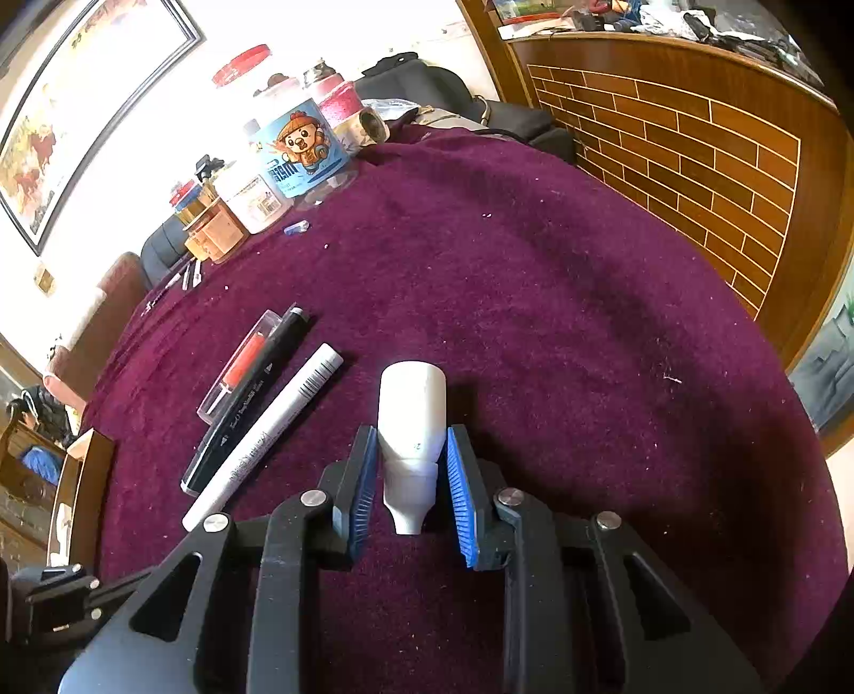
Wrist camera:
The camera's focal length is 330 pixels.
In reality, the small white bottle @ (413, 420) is 2.1 centimetres wide.
